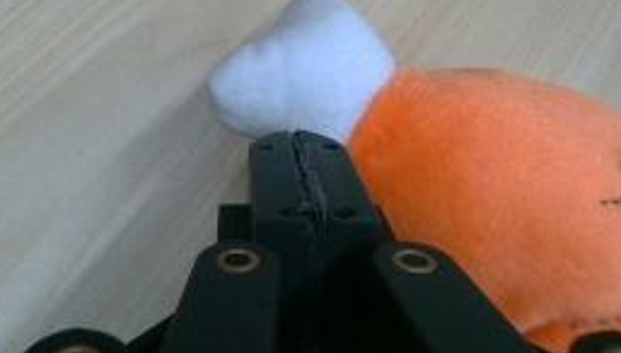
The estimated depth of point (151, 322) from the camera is 12.9 cm.
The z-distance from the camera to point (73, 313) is 12.6 cm.
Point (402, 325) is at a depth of 6.5 cm.
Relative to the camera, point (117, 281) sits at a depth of 13.0 cm.
